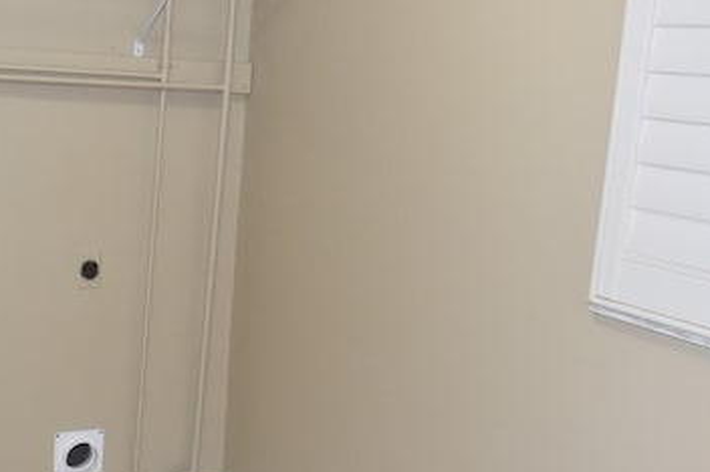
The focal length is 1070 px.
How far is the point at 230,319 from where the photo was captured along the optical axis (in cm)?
330

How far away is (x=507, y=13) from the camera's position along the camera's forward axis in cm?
228

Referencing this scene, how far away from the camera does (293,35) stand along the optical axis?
2988mm

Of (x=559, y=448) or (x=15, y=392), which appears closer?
(x=559, y=448)

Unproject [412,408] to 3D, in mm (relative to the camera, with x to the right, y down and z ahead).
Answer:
(137, 414, 2550)

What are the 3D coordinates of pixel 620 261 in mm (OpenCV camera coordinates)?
(492, 48, 2022)

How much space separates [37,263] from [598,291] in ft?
5.24

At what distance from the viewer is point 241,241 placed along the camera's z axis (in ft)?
10.6

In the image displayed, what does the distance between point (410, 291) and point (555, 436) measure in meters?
0.55

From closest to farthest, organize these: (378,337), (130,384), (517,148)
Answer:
(517,148)
(378,337)
(130,384)

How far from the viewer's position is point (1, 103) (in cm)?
280

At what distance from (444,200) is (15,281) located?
4.07 feet

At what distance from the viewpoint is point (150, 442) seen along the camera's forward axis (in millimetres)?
3222

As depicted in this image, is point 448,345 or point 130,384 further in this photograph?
point 130,384

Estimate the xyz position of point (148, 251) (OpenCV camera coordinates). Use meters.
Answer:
(-0.61, 0.04, 3.10)

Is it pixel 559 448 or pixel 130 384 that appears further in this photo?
pixel 130 384

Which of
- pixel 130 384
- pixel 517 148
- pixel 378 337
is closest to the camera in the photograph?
pixel 517 148

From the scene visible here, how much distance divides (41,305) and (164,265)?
1.27 ft

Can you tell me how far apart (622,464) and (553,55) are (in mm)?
810

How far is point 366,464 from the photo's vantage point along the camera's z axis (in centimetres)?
271

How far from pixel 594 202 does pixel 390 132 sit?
0.68 metres

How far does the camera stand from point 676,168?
192cm

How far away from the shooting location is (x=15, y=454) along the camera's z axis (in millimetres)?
2986
